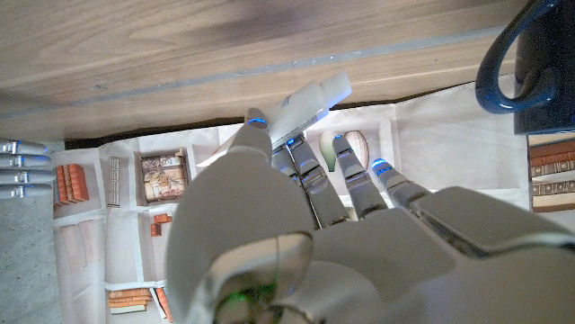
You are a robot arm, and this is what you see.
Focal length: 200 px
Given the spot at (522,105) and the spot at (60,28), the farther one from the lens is the spot at (60,28).
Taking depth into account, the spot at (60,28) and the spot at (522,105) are 0.350m apart.
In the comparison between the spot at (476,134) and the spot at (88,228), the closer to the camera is the spot at (476,134).
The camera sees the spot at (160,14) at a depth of 0.154m.
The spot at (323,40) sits 0.202m from the camera.
